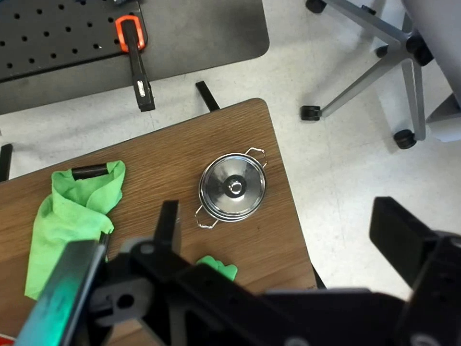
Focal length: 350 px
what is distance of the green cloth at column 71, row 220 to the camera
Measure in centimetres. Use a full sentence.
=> The green cloth at column 71, row 220 sits 46.5 cm from the camera.
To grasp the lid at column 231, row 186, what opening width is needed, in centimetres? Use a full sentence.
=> Side to side, the width of the lid at column 231, row 186 is about 9.7 cm.
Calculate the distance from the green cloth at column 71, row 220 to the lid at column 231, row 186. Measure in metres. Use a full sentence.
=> The 3D distance between the green cloth at column 71, row 220 and the lid at column 231, row 186 comes to 0.223 m.
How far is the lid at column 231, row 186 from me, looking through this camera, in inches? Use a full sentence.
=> The range from the camera to the lid at column 231, row 186 is 20.3 in.
